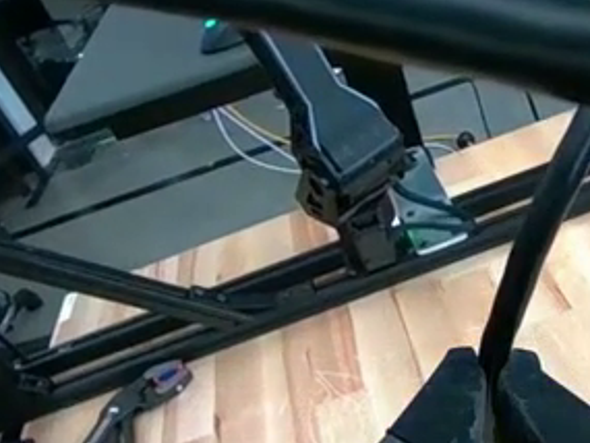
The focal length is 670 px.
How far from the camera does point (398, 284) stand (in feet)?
1.986

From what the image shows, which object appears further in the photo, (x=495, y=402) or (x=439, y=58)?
(x=495, y=402)

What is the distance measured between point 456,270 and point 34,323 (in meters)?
1.964

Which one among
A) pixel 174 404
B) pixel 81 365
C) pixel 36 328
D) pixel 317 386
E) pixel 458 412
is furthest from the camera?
pixel 36 328

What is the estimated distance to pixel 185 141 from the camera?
309.4cm

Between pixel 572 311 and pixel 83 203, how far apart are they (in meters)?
2.660

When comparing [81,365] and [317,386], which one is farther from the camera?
[81,365]

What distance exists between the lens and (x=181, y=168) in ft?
9.467

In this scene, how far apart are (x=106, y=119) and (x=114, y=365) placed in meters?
0.342

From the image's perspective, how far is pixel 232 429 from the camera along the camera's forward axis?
543mm

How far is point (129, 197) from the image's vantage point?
2.822 metres

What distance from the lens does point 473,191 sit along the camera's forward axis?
2.101ft

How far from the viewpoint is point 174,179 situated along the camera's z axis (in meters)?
2.813

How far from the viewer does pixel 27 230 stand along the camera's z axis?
114.72 inches

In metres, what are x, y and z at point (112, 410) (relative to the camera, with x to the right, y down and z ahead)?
(-0.150, 0.161, 0.597)

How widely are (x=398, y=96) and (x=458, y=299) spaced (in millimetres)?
401

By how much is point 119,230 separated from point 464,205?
215.5 centimetres

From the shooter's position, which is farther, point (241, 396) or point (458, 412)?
point (241, 396)

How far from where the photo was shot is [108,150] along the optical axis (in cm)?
334.6

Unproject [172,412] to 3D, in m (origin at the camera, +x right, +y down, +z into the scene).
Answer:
(-0.100, 0.163, 0.588)

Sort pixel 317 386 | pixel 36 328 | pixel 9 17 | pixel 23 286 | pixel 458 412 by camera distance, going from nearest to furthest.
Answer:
pixel 458 412
pixel 317 386
pixel 36 328
pixel 23 286
pixel 9 17

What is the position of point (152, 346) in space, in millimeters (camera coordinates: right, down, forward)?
(-128, 117, 649)

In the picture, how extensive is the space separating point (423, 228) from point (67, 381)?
0.356m
